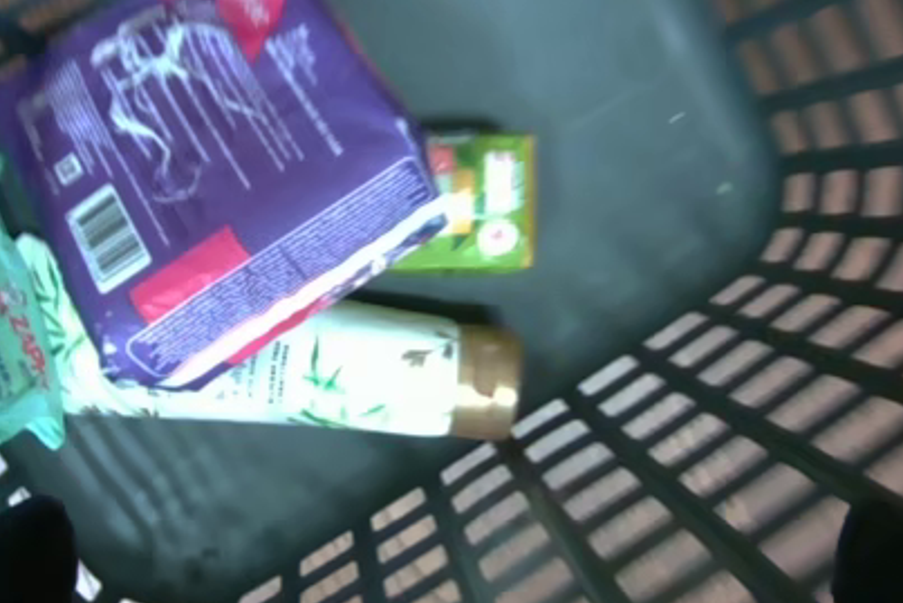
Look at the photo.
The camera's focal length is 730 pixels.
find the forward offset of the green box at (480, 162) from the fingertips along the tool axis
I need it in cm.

20.7 centimetres

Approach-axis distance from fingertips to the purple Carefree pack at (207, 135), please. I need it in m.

0.155 metres

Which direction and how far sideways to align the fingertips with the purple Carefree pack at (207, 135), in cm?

left 7.4 centimetres

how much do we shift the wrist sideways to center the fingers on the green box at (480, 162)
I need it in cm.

right 1.5 centimetres

